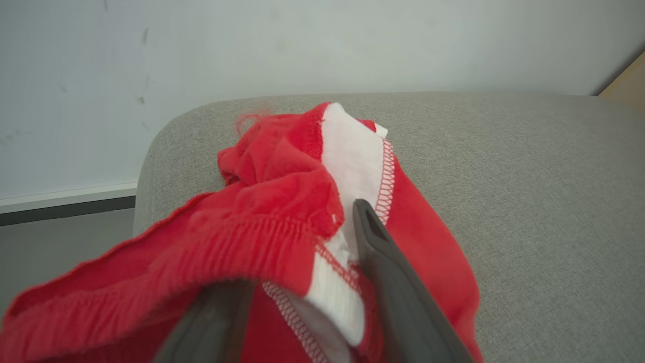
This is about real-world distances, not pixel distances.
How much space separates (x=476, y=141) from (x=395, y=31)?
0.811 ft

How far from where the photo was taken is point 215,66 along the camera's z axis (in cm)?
33.7

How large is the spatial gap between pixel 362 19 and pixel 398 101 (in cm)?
18.0

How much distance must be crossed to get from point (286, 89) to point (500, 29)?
0.378 meters

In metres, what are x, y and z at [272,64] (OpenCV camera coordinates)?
(-0.076, -0.201, 0.354)

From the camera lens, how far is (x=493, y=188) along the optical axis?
0.187m

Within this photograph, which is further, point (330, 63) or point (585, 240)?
point (330, 63)

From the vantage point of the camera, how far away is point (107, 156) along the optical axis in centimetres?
39.8

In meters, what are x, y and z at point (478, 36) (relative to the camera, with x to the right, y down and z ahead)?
(0.260, -0.276, 0.392)

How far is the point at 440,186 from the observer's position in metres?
0.177

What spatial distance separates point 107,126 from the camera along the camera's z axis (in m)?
0.359

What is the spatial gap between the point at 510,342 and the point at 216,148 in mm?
220

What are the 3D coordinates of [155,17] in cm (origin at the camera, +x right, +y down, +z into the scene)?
(-20.0, -21.7, 27.4)

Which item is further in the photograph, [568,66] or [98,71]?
[568,66]

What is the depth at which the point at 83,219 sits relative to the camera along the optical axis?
1.450ft

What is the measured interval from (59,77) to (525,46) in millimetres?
748

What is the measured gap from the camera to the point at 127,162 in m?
0.419

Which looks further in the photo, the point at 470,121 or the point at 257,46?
the point at 257,46

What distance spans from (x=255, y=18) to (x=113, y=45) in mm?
180

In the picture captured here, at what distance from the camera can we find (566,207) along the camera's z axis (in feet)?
0.629

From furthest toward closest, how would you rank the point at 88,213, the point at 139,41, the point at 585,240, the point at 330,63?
the point at 88,213
the point at 330,63
the point at 139,41
the point at 585,240

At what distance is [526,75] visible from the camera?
1.619ft

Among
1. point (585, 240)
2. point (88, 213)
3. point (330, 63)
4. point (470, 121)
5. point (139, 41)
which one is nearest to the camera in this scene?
point (585, 240)
